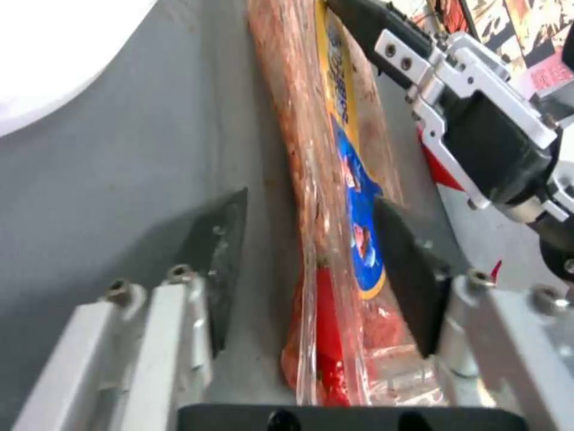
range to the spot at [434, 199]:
14 in
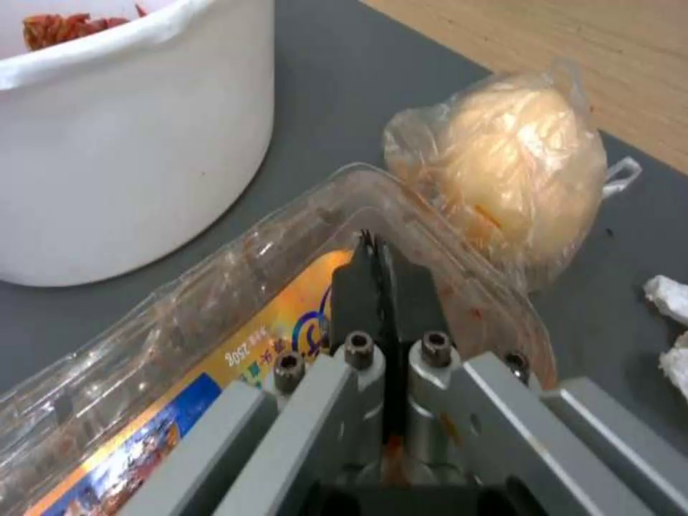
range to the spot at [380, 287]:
5 in
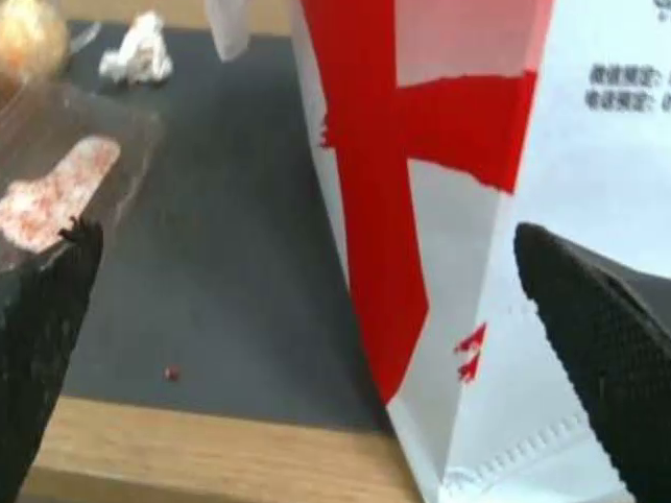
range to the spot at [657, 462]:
4 in
